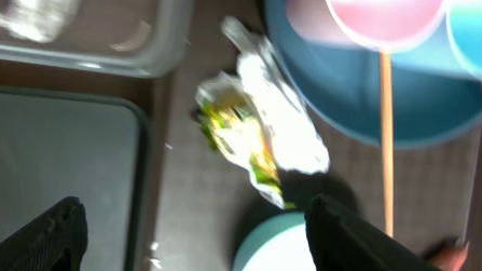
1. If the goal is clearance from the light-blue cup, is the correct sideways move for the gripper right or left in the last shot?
left
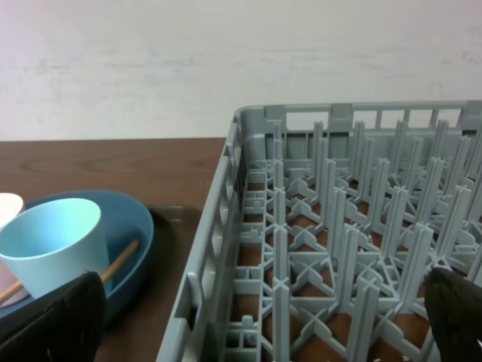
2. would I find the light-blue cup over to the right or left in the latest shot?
left
